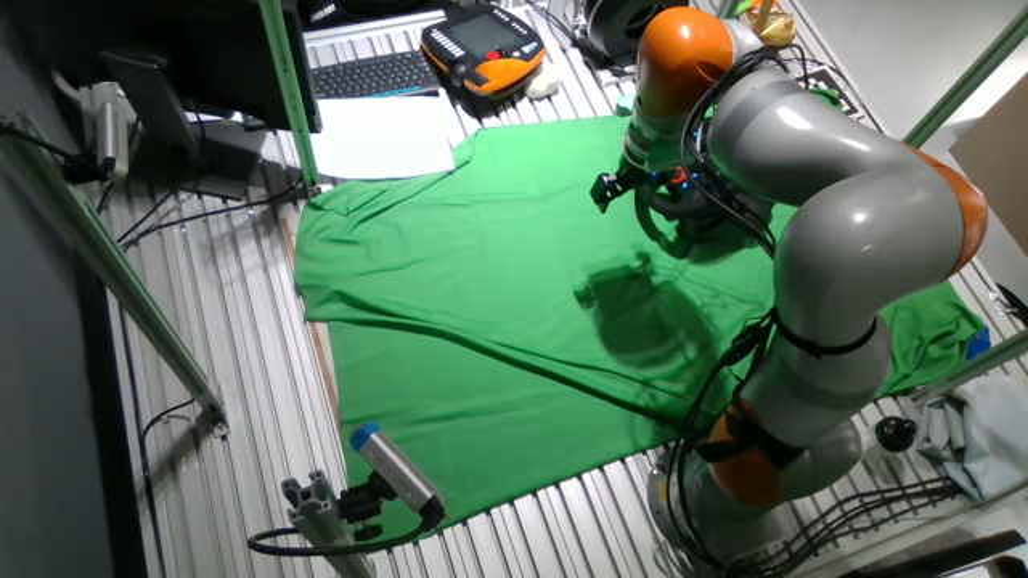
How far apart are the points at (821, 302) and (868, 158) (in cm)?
18.0
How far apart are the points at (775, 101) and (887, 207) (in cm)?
19.9
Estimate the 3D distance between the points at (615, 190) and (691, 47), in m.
0.36
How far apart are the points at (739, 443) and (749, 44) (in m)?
0.54
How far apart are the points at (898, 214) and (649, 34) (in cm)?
43.2
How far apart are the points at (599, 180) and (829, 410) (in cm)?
55.5
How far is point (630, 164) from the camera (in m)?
1.20
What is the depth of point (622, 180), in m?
1.24
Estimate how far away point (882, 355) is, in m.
0.81
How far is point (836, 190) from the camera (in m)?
0.73
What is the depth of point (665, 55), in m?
0.96
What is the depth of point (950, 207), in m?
0.70
